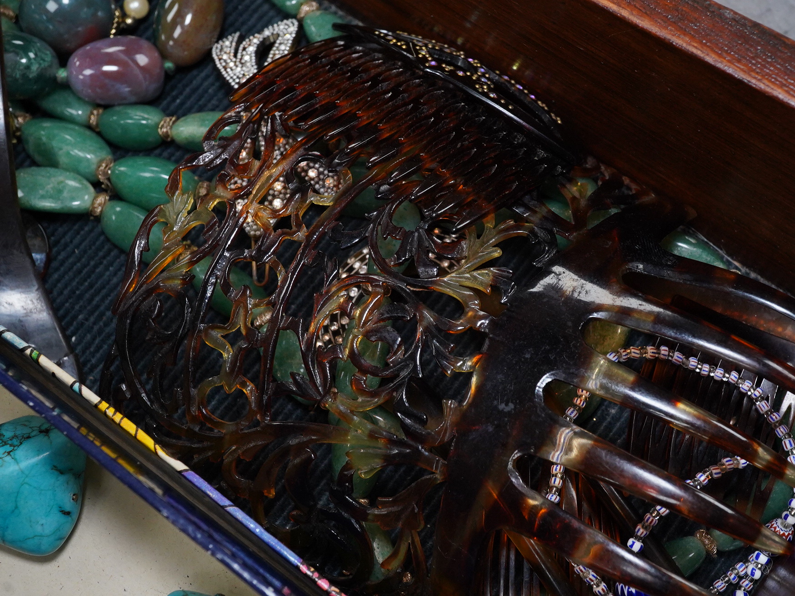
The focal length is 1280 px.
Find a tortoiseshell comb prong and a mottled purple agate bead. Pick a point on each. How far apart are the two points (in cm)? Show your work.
Tortoiseshell comb prong: at (719, 347), depth ≈ 28.4 cm
Mottled purple agate bead: at (117, 71), depth ≈ 37.3 cm
Difference in the image plane ≈ 17.4 cm
Depth difference = 37.3 − 28.4 = 8.9 cm
Straight-line distance = √(difference in the image plane² + depth difference²) = √(17.4² + 8.9²) = 19.5 cm
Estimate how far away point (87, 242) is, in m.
0.378
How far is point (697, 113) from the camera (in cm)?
31.2
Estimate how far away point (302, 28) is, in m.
0.388
